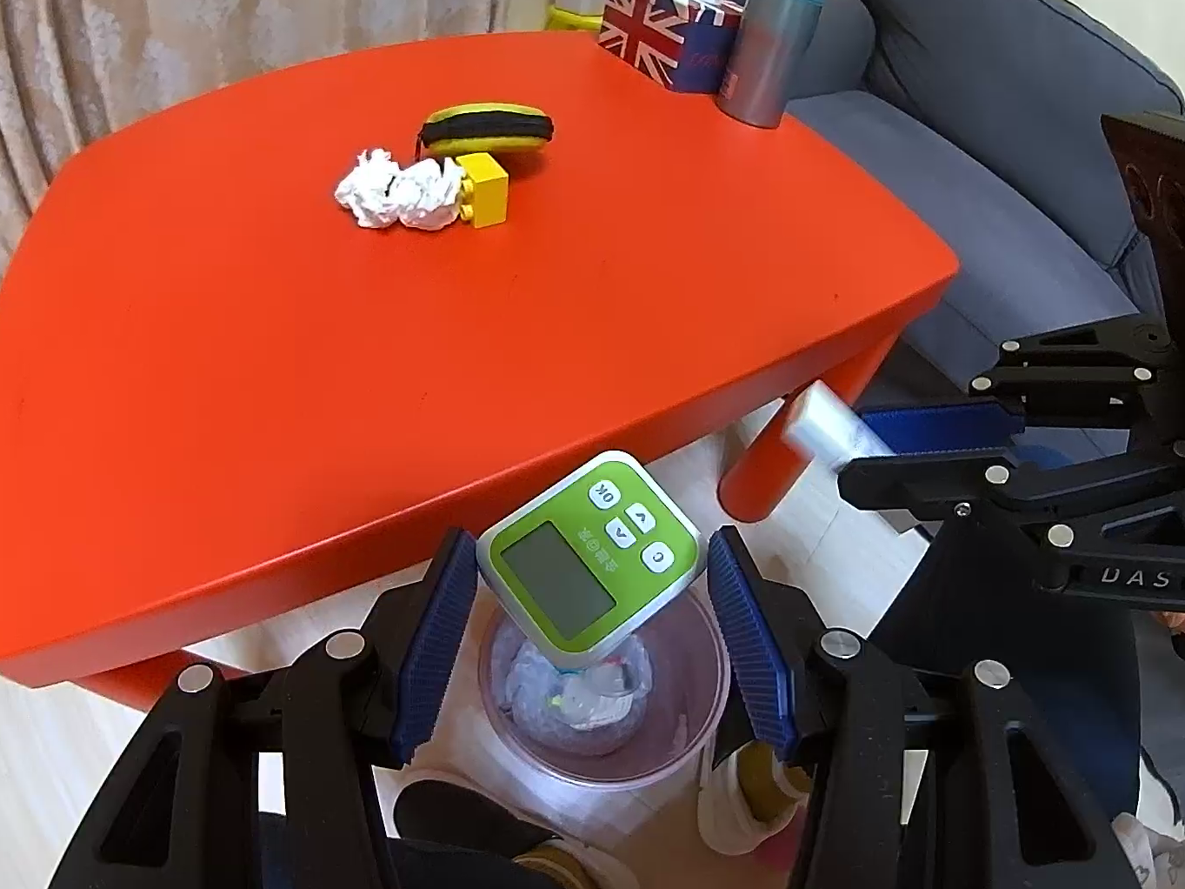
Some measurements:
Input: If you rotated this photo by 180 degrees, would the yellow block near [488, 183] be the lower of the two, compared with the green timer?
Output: yes
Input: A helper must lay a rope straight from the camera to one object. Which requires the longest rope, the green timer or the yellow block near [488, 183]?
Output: the yellow block
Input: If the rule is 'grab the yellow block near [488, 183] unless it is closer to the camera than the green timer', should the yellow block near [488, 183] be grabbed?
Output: yes
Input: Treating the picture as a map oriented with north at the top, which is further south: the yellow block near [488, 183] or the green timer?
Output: the green timer
